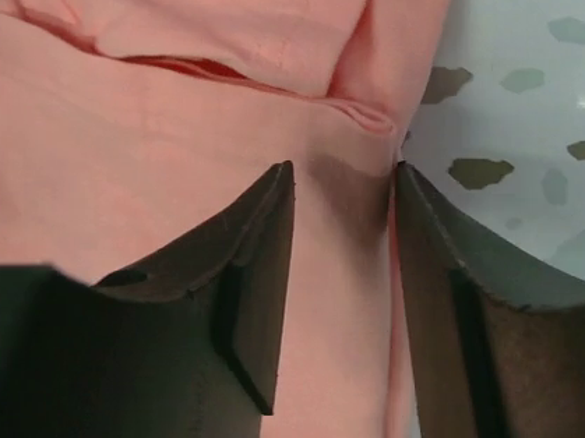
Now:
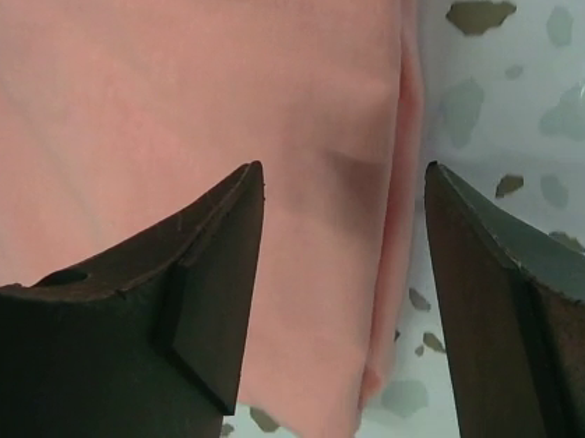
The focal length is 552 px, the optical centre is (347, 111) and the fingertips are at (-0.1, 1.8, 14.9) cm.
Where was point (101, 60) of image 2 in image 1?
[125, 199]
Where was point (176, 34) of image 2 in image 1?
[194, 186]
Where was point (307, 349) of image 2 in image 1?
out of view
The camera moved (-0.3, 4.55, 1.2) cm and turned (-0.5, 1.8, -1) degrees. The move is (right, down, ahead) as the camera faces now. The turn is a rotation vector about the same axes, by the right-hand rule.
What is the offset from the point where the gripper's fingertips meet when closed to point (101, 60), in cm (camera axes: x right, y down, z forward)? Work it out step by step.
In image 1: (125, 199)
Lens distortion: small
Corrected for the turn = (125, 199) rotated by (0.5, -1.8, 1) degrees = (103, 191)
Parallax in y = 191 − 60 = 131 px
Pixels from centre = 191 − 111 = 80 px
Depth = (focal length × move down − pixels from centre × move ahead) ÷ parallax = (552 × 4.55 − 80 × 1.2) ÷ 131 = (2511.6 − 96) ÷ 131 = 2415.6 ÷ 131 = 18.4 cm
Right of the camera = (x − centre x) × depth ÷ focal length = (101 − 347) × 18.4 ÷ 552 = -8.2 cm
Down from the camera = (y − centre y) × depth ÷ focal length = (60 − 111) × 18.4 ÷ 552 = -1.7 cm
From the fingertips = (right, down, depth) − fingertips = (-8.2, -1.7, 18.4) − (-0.1, 1.8, 14.9) = (-8.1, -3.5, 3.5) cm
Between the fingers? no
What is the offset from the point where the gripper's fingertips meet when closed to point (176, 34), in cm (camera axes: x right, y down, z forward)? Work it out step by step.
In image 1: (194, 186)
Lens distortion: small
Corrected for the turn = (194, 186) rotated by (0.5, -1.8, 1) degrees = (174, 179)
Parallax in y = 179 − 34 = 145 px
Pixels from centre = 179 − 111 = 68 px
Depth = (focal length × move down − pixels from centre × move ahead) ÷ parallax = (552 × 4.55 − 68 × 1.2) ÷ 145 = (2511.6 − 81.6) ÷ 145 = 2430 ÷ 145 = 16.8 cm
Right of the camera = (x − centre x) × depth ÷ focal length = (176 − 347) × 16.8 ÷ 552 = -5.2 cm
Down from the camera = (y − centre y) × depth ÷ focal length = (34 − 111) × 16.8 ÷ 552 = -2.3 cm
From the fingertips = (right, down, depth) − fingertips = (-5.2, -2.3, 16.8) − (-0.1, 1.8, 14.9) = (-5.1, -4.1, 1.9) cm
Between the fingers? no
